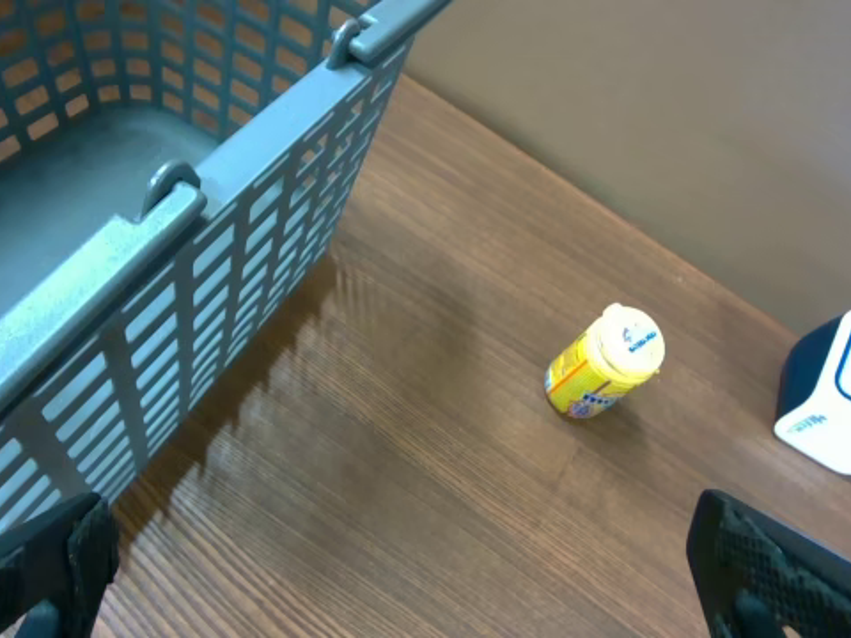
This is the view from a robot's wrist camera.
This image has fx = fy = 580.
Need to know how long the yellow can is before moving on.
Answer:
Approximately 4.1 inches
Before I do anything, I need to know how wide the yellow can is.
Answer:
Approximately 2.1 inches
